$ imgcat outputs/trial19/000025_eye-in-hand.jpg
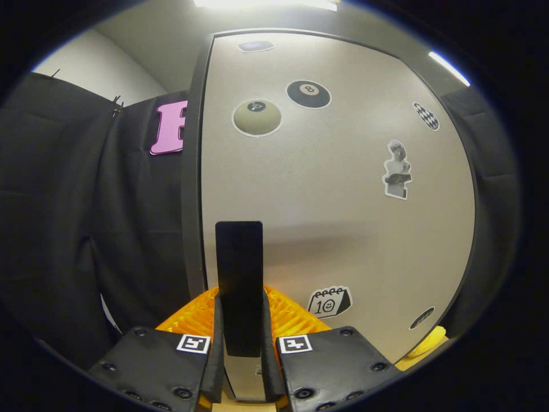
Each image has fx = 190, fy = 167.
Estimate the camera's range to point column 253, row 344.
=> around 0.10 m
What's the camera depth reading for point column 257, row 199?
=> around 0.14 m
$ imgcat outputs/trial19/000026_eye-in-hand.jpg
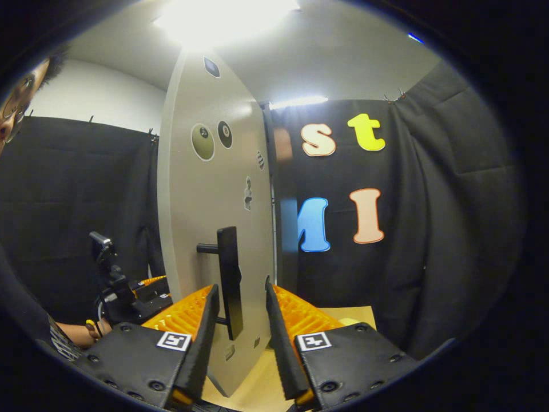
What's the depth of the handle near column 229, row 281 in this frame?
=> around 0.15 m
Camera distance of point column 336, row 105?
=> around 1.03 m
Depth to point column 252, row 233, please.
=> around 0.32 m
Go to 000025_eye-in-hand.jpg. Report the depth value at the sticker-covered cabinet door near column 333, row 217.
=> around 0.14 m
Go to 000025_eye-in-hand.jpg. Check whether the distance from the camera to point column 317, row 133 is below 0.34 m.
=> yes
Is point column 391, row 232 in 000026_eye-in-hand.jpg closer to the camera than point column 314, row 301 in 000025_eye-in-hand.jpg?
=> no
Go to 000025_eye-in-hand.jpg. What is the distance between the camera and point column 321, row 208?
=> around 0.14 m
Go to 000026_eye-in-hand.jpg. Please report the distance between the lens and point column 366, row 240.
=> around 0.85 m
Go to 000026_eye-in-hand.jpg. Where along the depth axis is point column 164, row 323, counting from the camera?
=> around 0.07 m
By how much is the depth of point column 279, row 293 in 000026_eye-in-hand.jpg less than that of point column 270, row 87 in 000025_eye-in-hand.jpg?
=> 0.02 m
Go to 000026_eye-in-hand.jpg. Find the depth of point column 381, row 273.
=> around 0.80 m
